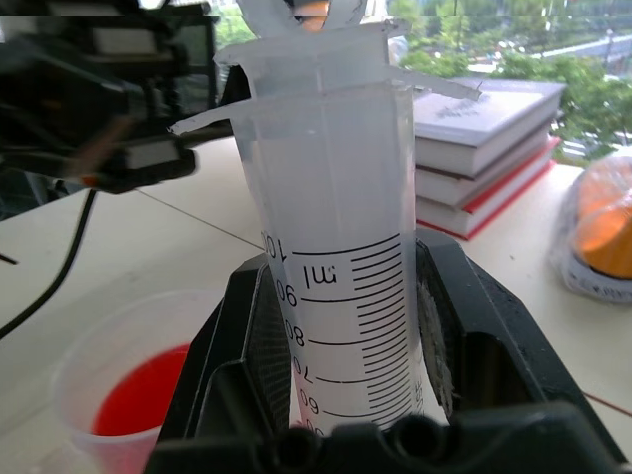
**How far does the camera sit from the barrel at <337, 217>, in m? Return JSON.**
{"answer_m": 0.074}

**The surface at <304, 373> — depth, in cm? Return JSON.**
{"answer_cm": 9.0}

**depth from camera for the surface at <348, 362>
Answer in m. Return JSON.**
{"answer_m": 0.086}

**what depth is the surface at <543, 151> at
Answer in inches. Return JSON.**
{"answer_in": 18.2}

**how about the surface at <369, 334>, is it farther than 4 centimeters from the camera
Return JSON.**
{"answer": true}

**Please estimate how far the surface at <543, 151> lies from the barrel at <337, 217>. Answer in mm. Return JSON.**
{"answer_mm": 479}

